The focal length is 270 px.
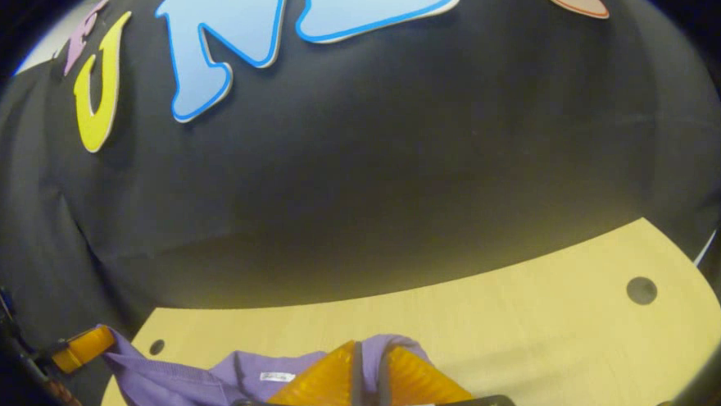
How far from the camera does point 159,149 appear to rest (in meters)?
0.32

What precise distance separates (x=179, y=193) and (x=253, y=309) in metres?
0.27

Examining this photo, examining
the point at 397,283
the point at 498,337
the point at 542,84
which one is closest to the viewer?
the point at 542,84

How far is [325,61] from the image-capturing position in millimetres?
222

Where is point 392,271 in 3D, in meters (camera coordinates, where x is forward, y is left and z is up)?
(0.348, -0.043, -0.107)

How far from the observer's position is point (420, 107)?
0.23m

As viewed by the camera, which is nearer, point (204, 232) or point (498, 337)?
point (498, 337)

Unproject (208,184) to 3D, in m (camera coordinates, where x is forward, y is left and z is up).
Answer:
(0.323, 0.212, 0.033)

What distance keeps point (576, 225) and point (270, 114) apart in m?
0.43

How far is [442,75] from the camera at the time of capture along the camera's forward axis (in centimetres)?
21.5

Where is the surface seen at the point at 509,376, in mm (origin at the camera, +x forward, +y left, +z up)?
(183, -155, -202)

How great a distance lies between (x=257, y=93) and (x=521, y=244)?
392 millimetres

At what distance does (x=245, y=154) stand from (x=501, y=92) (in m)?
0.29

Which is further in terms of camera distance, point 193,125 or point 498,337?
point 193,125

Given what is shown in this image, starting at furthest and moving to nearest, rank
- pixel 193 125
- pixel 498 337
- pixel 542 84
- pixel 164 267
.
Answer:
pixel 164 267 → pixel 193 125 → pixel 498 337 → pixel 542 84

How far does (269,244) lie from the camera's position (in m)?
0.35

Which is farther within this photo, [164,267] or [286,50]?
[164,267]

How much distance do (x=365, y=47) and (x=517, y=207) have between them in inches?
10.31

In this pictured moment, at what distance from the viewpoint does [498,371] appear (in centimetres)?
19.5

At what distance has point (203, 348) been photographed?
1.134 ft

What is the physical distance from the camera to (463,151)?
0.25m

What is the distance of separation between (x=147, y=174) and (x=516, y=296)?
610mm

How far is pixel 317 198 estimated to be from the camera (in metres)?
0.30
